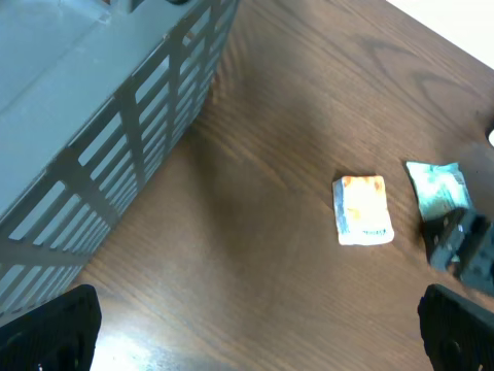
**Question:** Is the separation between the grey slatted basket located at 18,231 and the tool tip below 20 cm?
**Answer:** yes

